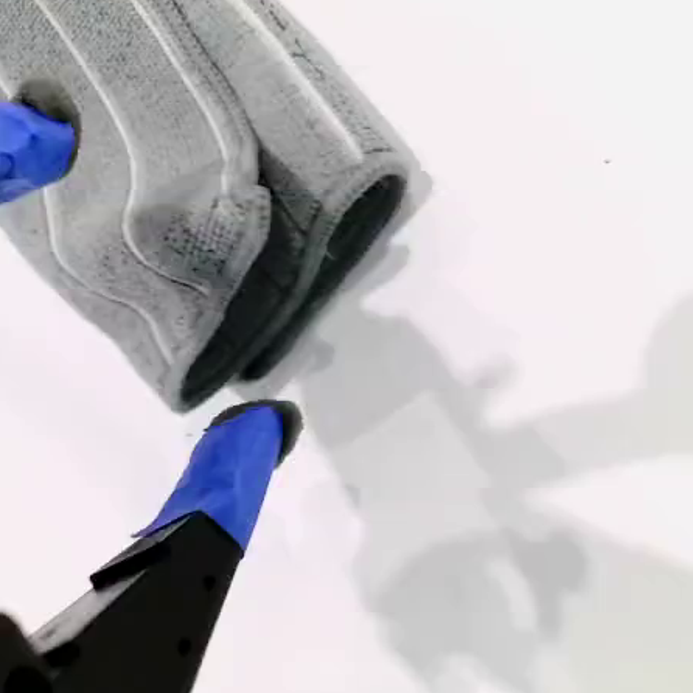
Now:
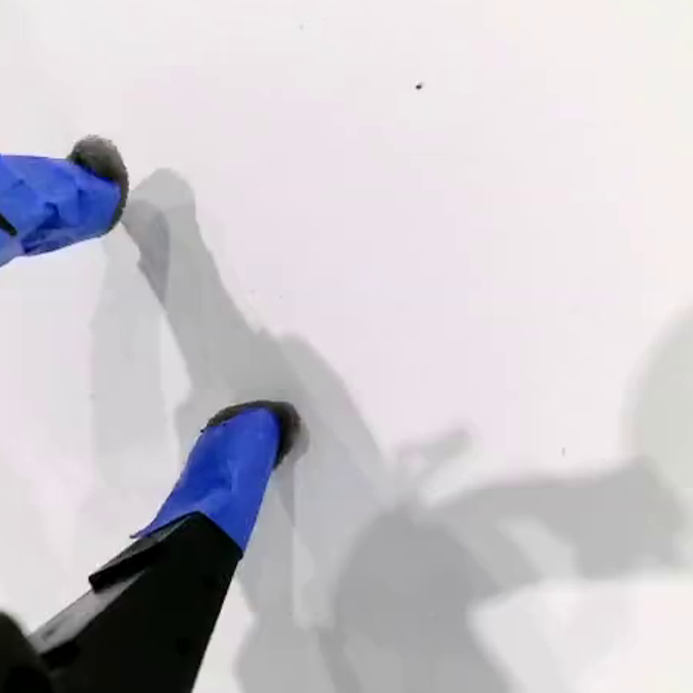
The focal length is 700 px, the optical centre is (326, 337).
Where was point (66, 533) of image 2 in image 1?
[314, 559]
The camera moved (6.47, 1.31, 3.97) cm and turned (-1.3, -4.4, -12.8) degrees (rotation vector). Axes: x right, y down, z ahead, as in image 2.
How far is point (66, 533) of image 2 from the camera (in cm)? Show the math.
In image 1: (314, 559)
Lens distortion: small
Corrected for the turn = (314, 559) rotated by (1.3, 4.4, 12.8) degrees = (320, 539)
Parallax in x = 320 - 66 = 254 px
Pixels from centre = 320 - 326 = -6 px
Depth = (focal length * move right - pixels from centre * move ahead) / parallax = (700 * 6.47 - (-6) * 3.97) / 254 = (4529 - (-23.82)) / 254 = 4552.82 / 254 = 17.9 cm
